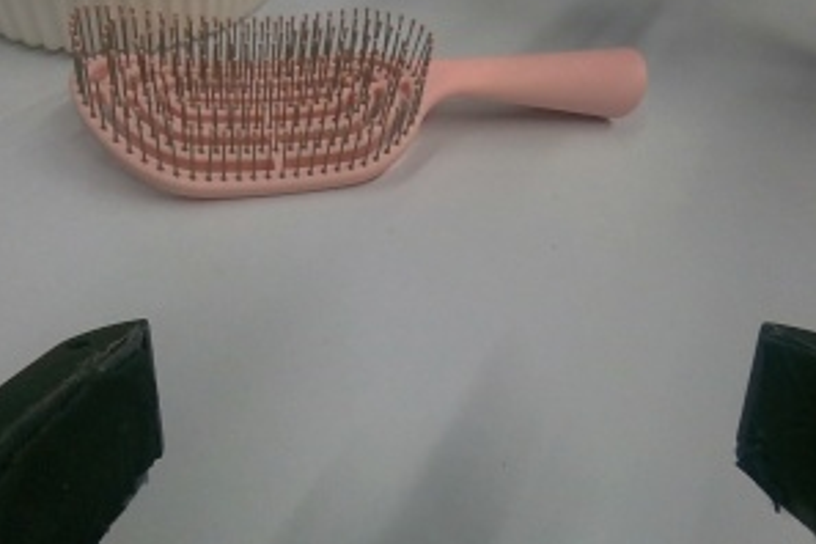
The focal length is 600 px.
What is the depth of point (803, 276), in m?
0.237
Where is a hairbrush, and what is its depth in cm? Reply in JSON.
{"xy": [251, 105], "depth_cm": 21.6}
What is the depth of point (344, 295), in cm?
18.6
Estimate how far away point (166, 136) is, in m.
0.197
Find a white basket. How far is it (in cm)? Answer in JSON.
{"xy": [17, 4], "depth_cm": 20.8}
